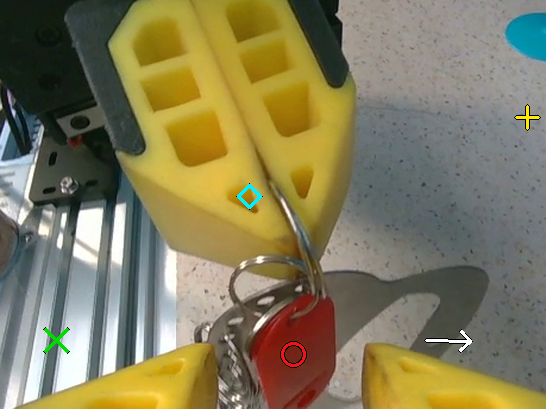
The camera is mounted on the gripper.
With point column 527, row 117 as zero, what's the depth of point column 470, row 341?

About -99 mm

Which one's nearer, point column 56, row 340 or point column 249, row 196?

Point column 249, row 196

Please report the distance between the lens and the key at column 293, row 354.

About 100 mm

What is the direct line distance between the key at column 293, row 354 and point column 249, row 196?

About 37 mm

